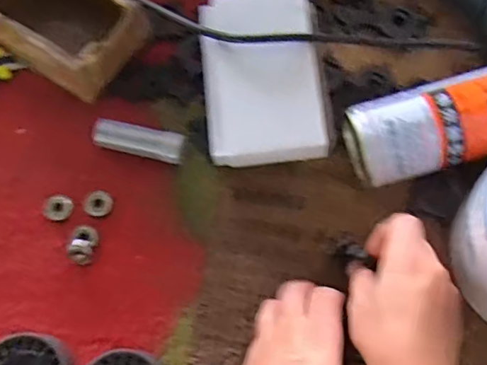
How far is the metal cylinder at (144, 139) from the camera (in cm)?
43.8
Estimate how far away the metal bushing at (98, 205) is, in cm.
42.8
